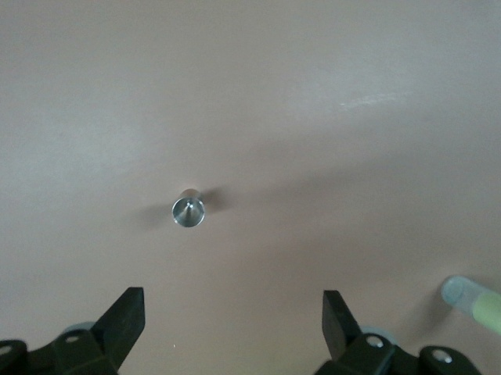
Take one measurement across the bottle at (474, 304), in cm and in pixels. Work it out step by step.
Actual span ≈ 7.2 cm
Edges: (468, 315), (484, 287)
Span in pixels = √((484 - 468)² + (315 - 287)²) = 32 px
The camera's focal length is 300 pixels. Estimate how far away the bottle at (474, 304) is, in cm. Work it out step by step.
Depth = focal length × actual span / span in pixels = 300 × 7.2 / 32 = 67.5 cm
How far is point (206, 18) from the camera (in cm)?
53.2
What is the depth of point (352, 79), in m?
0.594
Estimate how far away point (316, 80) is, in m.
0.582
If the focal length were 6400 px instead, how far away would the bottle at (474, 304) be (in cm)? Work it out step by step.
Depth = focal length × actual span / span in pixels = 6400 × 7.2 / 32 = 1440.0 cm
